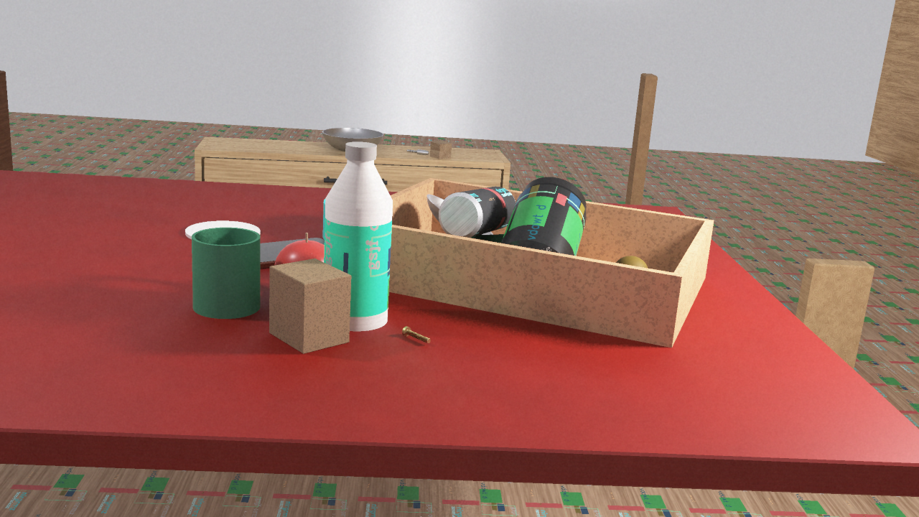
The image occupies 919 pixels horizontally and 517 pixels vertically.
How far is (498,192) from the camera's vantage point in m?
1.114

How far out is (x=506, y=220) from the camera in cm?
112.4

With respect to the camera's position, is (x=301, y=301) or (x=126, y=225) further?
(x=126, y=225)

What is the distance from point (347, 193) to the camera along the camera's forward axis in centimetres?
88.6

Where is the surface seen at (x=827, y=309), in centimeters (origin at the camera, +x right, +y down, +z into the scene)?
(95.0, 13.2, 239.8)

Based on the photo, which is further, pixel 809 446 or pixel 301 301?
pixel 301 301

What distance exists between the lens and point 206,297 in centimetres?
92.3

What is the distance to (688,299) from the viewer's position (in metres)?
1.005

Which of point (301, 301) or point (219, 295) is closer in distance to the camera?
point (301, 301)

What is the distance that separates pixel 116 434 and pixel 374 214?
0.314m

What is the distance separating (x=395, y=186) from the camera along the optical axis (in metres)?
2.393

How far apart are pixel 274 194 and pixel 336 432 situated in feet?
2.537

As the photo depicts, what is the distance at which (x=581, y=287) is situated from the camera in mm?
952

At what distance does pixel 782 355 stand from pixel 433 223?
51.7cm

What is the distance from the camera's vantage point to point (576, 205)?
1.043 metres

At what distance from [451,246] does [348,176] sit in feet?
0.517

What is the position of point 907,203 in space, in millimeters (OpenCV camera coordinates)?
(2235, -274, 4639)
